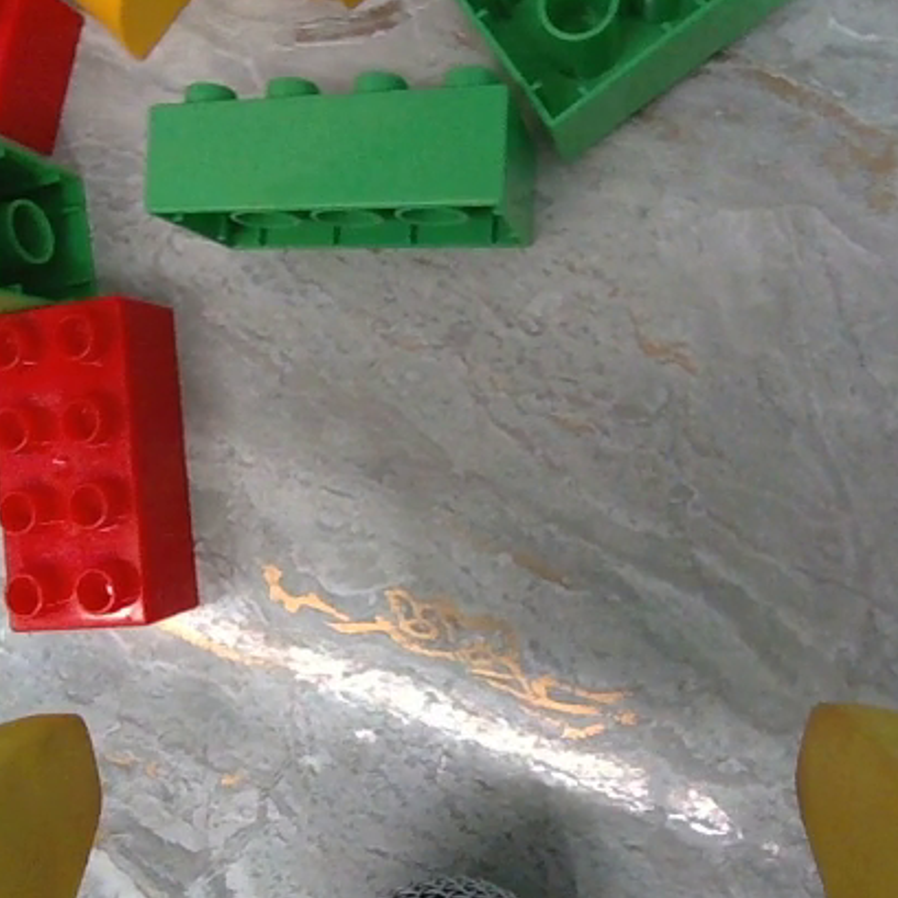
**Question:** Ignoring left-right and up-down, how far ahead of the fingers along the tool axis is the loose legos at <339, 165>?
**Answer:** I'd say 7.5cm.

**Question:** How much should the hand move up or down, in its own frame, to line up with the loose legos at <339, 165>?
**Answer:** Move 5.1cm up.

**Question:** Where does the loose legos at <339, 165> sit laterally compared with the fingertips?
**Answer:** Close to 1.7cm to the left.

